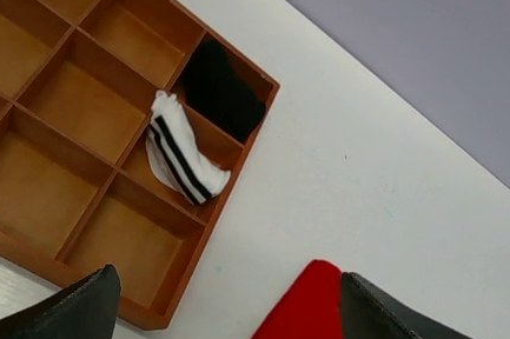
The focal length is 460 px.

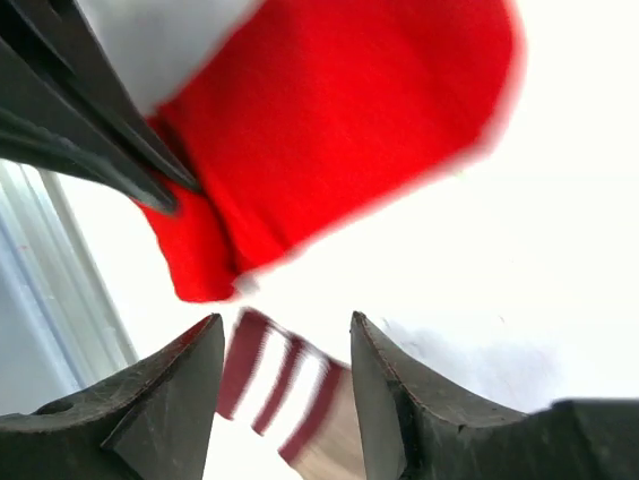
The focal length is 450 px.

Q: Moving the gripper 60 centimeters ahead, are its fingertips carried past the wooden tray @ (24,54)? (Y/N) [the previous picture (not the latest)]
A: Y
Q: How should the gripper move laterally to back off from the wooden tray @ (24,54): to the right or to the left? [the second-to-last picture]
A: right
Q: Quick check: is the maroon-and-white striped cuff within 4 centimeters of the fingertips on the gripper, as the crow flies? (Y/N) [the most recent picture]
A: N
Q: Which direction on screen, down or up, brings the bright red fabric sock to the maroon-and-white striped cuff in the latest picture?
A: down
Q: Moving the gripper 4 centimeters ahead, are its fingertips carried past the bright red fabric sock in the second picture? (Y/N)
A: N
